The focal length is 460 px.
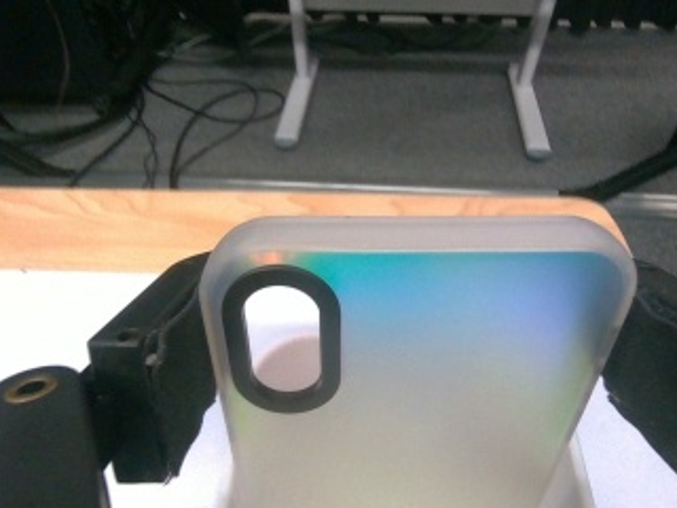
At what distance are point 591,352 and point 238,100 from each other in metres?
1.632

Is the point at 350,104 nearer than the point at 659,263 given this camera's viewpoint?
No

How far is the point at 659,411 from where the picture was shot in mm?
73

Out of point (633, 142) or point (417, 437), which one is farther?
point (633, 142)

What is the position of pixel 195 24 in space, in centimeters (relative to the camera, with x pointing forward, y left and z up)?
(183.6, 56.2, 90.9)

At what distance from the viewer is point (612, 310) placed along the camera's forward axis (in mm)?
69

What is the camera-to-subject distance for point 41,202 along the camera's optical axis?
1.188 feet

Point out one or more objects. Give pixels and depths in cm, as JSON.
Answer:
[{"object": "frosted phone case", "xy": [422, 360], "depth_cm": 7.4}]

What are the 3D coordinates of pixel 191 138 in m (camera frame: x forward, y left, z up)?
(1.450, 0.454, 0.359)

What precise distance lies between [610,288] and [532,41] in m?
1.587

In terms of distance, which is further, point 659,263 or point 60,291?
point 659,263

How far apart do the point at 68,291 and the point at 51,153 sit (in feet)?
4.526

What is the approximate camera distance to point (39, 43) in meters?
1.216

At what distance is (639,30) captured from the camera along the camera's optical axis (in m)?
1.817

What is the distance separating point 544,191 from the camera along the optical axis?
125.6 centimetres

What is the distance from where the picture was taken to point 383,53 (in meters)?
1.741

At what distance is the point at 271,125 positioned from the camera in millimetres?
1475
